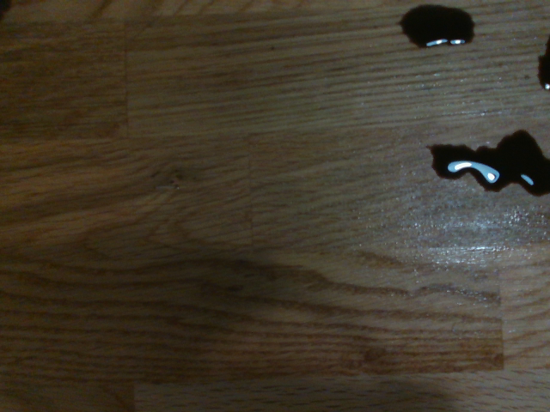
Looking through the camera, point (511, 312) is about 21 cm away.
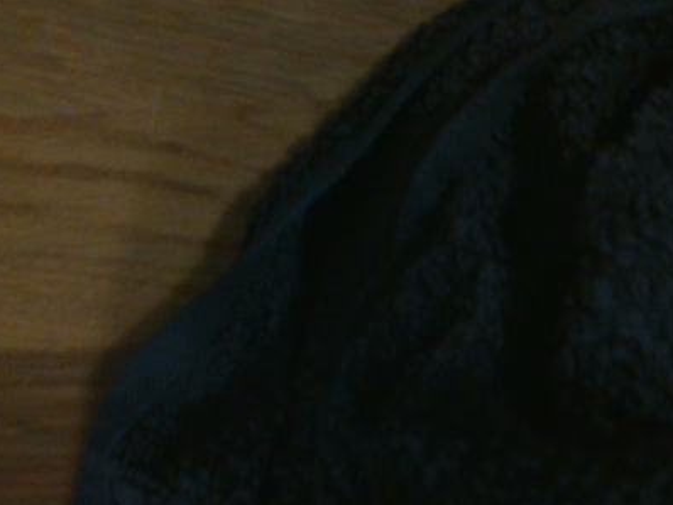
Looking through the camera, point (119, 171) is about 22 cm away.
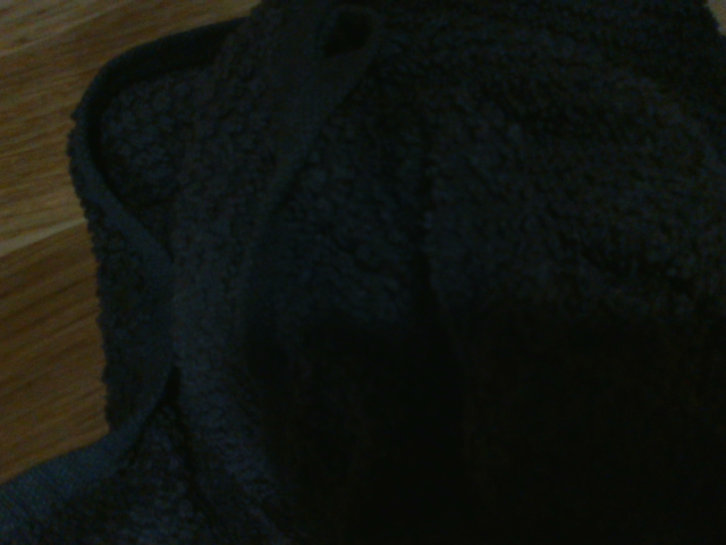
Looking through the camera, point (72, 371) is about 17 cm away.
